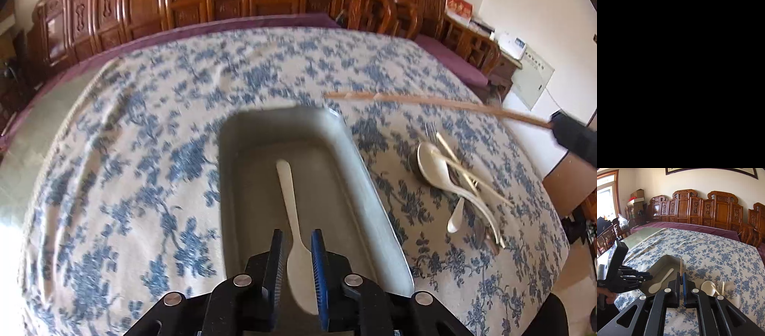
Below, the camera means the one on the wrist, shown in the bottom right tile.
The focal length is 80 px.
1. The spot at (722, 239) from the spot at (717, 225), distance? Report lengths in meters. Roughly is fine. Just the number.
0.70
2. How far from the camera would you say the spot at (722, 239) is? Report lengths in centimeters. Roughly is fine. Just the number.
60
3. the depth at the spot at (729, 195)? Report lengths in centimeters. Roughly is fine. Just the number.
84
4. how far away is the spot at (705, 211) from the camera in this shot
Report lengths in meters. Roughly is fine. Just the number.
1.18
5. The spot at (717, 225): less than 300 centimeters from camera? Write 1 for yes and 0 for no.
1
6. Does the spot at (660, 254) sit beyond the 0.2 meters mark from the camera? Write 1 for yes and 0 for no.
1
